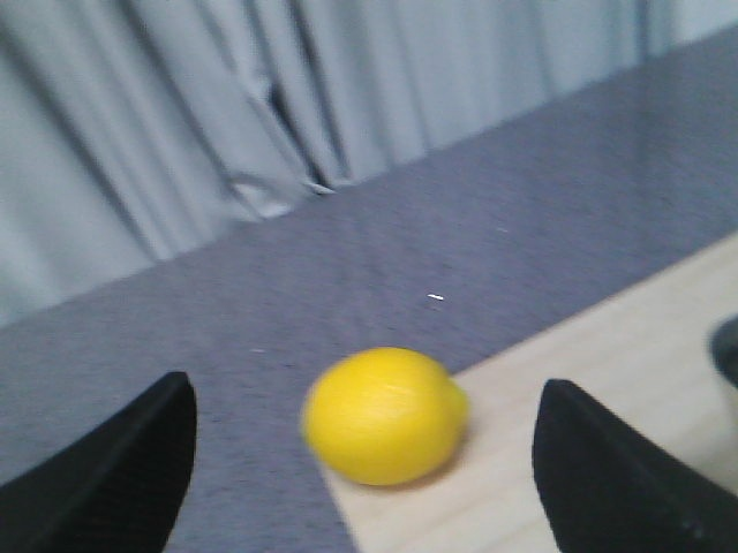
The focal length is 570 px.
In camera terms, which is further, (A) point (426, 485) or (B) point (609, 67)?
(B) point (609, 67)

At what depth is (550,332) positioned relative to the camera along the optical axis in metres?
0.377

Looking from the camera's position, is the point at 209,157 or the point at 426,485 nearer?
the point at 426,485

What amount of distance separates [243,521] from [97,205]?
0.342m

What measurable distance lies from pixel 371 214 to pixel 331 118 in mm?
111

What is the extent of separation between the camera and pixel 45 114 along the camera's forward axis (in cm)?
49.3

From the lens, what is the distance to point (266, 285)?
518mm

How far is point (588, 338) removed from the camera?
36.7 cm

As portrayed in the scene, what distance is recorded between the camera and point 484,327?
16.41 inches

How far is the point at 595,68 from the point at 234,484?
660 mm

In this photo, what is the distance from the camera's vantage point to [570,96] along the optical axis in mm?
732

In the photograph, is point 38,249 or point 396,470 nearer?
point 396,470

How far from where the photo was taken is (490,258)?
48.7 centimetres

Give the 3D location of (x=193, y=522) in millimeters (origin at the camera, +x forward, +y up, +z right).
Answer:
(329, -154, -101)

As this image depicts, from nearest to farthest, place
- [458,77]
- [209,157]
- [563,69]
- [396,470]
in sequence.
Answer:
[396,470], [209,157], [458,77], [563,69]

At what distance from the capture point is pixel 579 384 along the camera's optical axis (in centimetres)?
33.8

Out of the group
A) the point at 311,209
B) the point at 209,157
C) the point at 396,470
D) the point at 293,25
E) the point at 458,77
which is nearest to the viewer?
the point at 396,470

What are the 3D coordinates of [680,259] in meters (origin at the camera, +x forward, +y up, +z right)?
(0.437, -0.005, 0.237)

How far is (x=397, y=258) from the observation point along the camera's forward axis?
513 mm

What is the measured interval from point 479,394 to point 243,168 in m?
0.352

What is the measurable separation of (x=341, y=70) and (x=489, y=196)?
7.65 inches

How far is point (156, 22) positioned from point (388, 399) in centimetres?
38.9

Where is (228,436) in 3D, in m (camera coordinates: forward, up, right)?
(0.377, -0.121, -0.093)
